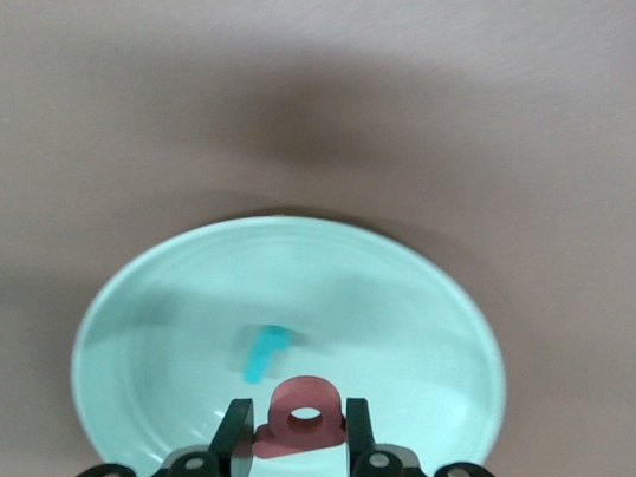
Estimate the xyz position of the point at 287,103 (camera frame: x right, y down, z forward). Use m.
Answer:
(-0.012, -0.054, 0.184)

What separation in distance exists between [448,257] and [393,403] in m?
0.08

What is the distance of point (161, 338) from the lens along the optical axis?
22.2 centimetres

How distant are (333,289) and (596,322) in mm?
130

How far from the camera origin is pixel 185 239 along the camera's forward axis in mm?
181

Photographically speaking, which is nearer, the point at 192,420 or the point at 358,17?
the point at 358,17

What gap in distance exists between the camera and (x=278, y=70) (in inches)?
7.05

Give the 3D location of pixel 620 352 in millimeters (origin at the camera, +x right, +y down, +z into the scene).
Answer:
(152, 57, 224)

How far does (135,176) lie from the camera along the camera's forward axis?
19.7 centimetres

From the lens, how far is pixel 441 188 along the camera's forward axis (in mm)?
195

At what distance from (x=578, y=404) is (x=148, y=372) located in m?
0.23

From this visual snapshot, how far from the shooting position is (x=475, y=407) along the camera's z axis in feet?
0.71

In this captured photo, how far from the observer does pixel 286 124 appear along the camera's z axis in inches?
7.36

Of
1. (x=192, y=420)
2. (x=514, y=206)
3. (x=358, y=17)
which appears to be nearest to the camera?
(x=358, y=17)

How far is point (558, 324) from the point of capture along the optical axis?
0.718ft

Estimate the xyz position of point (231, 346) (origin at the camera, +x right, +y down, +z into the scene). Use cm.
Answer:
(-4.3, 5.3, 22.5)

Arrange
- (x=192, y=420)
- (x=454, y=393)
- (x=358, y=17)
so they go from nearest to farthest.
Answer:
(x=358, y=17), (x=454, y=393), (x=192, y=420)

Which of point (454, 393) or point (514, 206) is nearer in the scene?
point (514, 206)

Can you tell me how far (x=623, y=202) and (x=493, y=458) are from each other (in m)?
0.16

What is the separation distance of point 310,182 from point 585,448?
0.22 metres

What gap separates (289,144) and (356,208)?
40mm

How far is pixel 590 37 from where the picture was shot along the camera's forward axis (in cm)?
17.0

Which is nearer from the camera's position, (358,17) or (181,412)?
(358,17)
